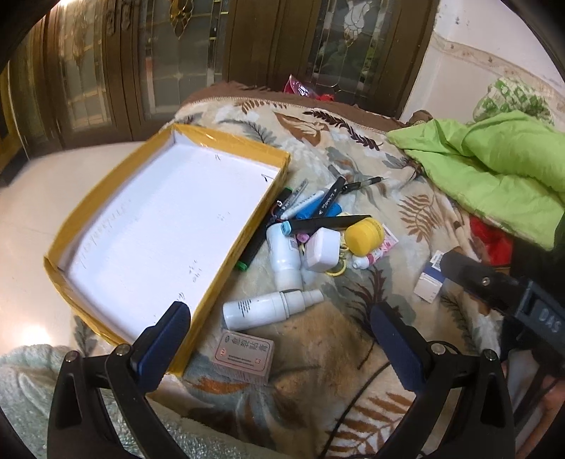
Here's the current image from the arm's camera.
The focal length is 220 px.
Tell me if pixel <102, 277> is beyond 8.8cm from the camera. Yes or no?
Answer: Yes.
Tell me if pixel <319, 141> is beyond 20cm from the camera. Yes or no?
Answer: Yes.
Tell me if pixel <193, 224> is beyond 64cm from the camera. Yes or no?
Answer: No.
